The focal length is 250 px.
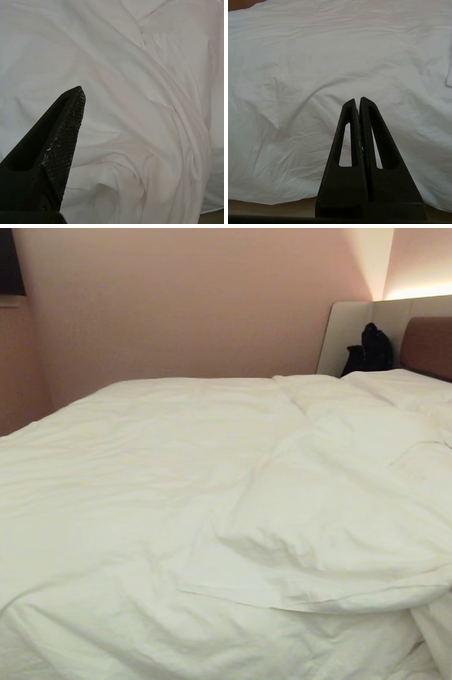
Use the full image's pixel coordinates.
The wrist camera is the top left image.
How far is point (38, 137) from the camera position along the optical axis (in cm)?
10.2

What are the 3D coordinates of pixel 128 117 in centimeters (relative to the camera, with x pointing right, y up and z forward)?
(2.2, -0.8, 32.5)

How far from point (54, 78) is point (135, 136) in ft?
0.45

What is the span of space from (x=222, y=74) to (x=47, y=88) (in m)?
0.38

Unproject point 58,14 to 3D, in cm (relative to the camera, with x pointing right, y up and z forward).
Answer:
(-9.3, 17.3, 46.5)

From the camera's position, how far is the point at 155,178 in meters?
0.28

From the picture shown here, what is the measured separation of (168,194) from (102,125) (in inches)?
4.55

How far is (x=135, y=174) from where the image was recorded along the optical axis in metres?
0.27

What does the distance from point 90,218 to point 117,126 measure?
107 mm

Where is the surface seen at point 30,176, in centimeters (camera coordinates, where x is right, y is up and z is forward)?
(-2.4, -2.0, 8.3)

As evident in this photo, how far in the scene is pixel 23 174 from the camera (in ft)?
0.28

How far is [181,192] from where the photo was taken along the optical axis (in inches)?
11.08

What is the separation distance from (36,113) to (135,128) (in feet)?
0.40

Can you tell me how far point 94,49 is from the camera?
1.309 feet

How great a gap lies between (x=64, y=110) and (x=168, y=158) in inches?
7.98

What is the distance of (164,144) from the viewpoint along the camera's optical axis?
0.30 meters

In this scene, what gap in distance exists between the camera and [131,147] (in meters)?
0.29

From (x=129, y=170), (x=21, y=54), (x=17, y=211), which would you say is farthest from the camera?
(x=21, y=54)

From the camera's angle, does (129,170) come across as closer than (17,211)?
No

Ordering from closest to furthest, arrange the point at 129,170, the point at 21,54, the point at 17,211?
the point at 17,211 < the point at 129,170 < the point at 21,54

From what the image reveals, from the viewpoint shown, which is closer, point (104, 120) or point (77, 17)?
point (104, 120)

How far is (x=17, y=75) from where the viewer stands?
1.164 feet
